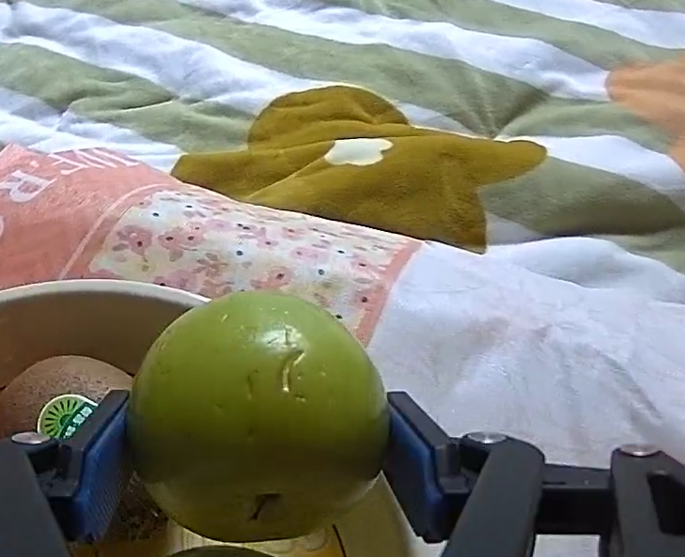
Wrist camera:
(1) Looking at this photo, what's the depth of the spot at pixel <378, 422>?
Solution: 4.8 inches
(2) Which has the larger depth value, the spot at pixel <200, 502> or the spot at pixel <371, 264>?
Solution: the spot at pixel <371, 264>
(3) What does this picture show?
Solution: It shows a gripper holding a round green fruit over a bowl, with a striped, flower-patterned cover behind.
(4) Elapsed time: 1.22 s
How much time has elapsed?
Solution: The elapsed time is 1.22 s.
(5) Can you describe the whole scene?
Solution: A gripper with black arms and blue pads holds a round green fruit above a light-coloured bowl that contains a brown fruit with a green and white sticker. Behind it lies a pink and white cloth or bag with a small floral panel. The background is a soft green and white striped cover with a large mustard-coloured flower on it.
(6) What is the distance between the camera and the point at <259, 414>?
Solution: 4.4 inches
